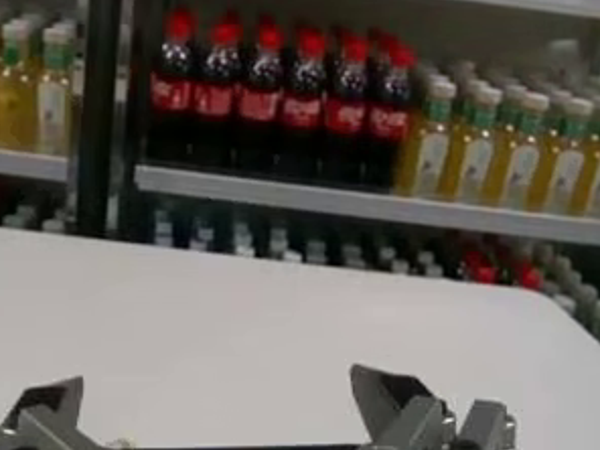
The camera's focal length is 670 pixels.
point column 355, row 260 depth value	49.9 inches
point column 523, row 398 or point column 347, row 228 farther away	point column 347, row 228
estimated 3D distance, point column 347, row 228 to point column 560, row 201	15.4 inches
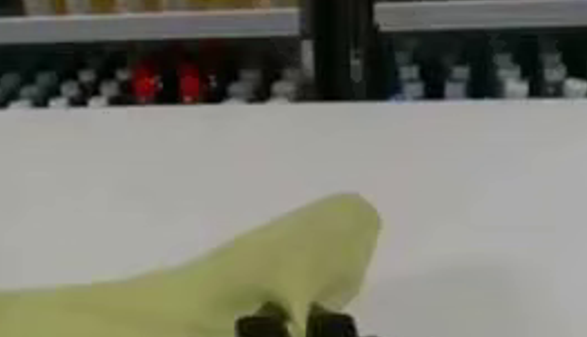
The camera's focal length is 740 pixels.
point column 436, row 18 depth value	39.5 inches
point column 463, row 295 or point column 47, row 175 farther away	point column 47, row 175
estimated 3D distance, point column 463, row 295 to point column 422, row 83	34.7 inches
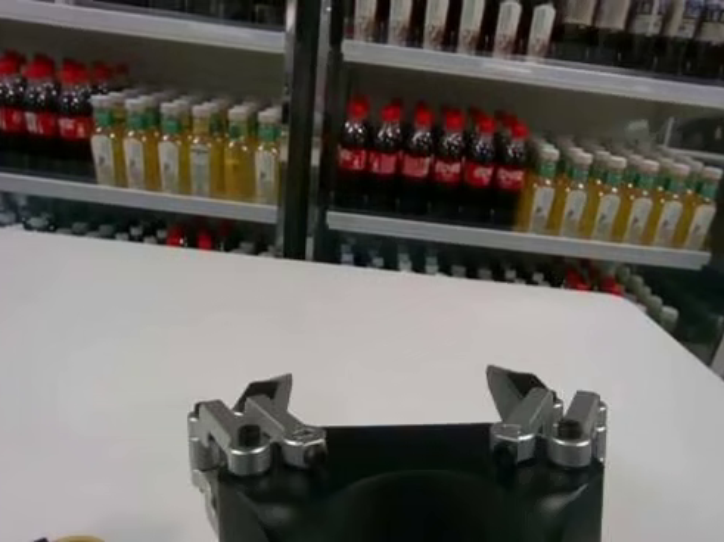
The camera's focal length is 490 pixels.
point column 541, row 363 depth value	17.9 inches
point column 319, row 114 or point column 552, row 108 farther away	point column 552, row 108
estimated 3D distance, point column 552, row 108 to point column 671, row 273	21.1 inches
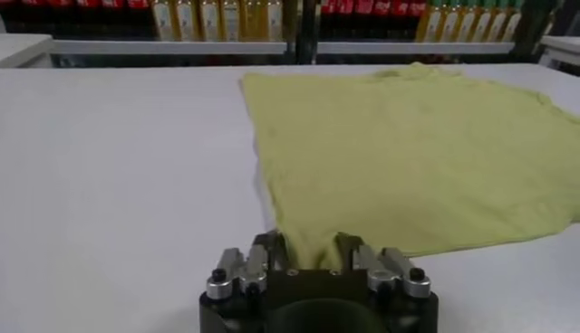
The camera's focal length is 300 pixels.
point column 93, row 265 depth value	8.0 inches
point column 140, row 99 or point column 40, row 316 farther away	point column 140, row 99
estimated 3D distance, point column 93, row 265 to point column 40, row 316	1.5 inches
